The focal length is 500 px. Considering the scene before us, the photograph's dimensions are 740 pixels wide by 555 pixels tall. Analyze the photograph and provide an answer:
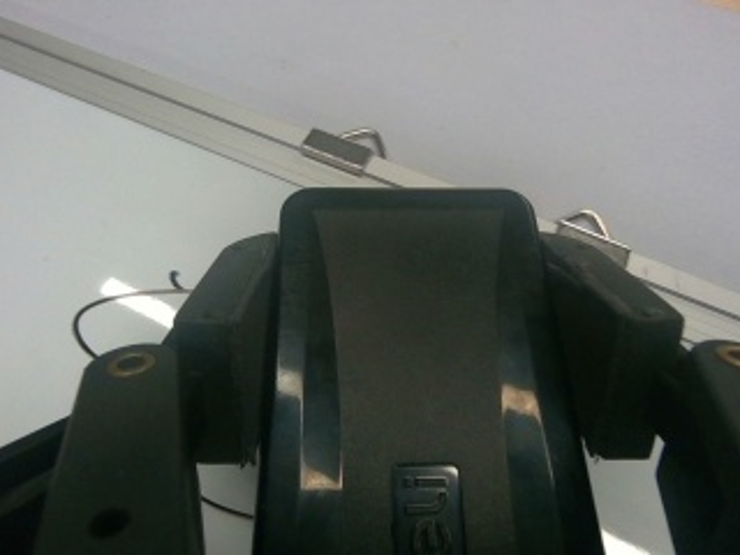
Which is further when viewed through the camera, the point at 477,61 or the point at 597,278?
the point at 477,61

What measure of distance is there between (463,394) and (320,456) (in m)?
0.02

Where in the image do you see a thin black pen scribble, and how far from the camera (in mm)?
(91,306), 118 mm

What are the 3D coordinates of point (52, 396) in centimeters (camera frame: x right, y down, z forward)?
(-6.9, 2.6, 10.8)

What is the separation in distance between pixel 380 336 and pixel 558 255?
1.41 inches

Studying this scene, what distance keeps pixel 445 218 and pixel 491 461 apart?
0.04 metres

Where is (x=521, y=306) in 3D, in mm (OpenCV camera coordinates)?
(26, 5, 85)

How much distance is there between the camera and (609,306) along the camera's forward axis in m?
0.07

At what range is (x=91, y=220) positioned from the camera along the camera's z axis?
5.10 inches

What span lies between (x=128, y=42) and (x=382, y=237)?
0.14 m

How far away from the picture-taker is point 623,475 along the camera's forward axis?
0.09 m

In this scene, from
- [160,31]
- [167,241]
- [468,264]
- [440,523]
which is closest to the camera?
[440,523]

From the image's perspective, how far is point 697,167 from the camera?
0.516 feet

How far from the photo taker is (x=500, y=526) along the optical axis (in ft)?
0.22

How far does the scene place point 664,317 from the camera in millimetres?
68

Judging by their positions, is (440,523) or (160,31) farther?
(160,31)

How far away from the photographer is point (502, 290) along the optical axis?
86 mm

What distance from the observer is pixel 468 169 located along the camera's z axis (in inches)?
5.98

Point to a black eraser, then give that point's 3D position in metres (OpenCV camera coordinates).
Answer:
(405, 348), at (0.006, 0.011, 0.080)
